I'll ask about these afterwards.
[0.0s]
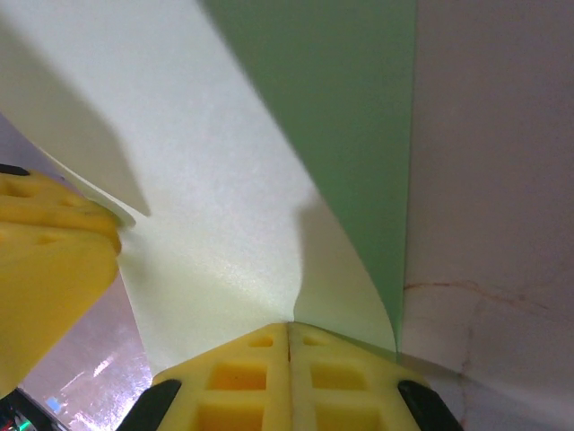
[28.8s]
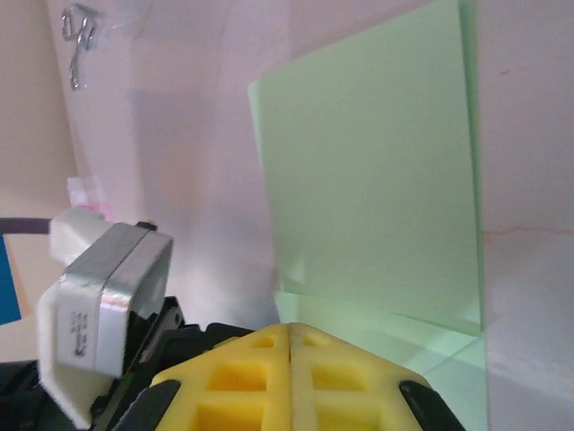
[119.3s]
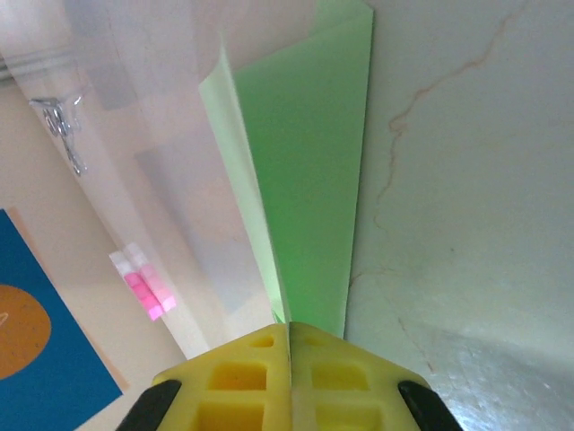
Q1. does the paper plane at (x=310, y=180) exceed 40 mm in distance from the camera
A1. Yes.

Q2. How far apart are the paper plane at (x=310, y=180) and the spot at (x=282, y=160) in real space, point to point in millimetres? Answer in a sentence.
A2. The distance from the paper plane at (x=310, y=180) to the spot at (x=282, y=160) is 9 mm.

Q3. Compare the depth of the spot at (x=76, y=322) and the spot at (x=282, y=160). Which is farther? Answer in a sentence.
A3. Between the spot at (x=76, y=322) and the spot at (x=282, y=160), the more distant from the lens is the spot at (x=76, y=322).

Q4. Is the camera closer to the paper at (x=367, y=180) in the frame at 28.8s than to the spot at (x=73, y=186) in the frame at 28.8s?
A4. Yes.

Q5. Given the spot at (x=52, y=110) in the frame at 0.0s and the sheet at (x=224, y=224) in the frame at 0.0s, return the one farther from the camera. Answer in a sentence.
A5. In terms of distance to the camera, between the spot at (x=52, y=110) in the frame at 0.0s and the sheet at (x=224, y=224) in the frame at 0.0s the larger belongs to the spot at (x=52, y=110) in the frame at 0.0s.

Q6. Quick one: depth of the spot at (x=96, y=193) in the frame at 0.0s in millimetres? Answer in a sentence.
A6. From the lens, the spot at (x=96, y=193) in the frame at 0.0s is about 116 mm away.

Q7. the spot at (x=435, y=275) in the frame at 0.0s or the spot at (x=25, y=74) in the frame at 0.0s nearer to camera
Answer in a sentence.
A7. Comparing the spot at (x=435, y=275) in the frame at 0.0s with the spot at (x=25, y=74) in the frame at 0.0s, the nearer to the camera is the spot at (x=435, y=275) in the frame at 0.0s.

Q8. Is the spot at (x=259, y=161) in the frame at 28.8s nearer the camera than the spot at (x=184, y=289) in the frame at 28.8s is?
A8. Yes.

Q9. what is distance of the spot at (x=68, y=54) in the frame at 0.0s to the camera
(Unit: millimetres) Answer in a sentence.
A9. The range from the camera to the spot at (x=68, y=54) in the frame at 0.0s is 96 mm.

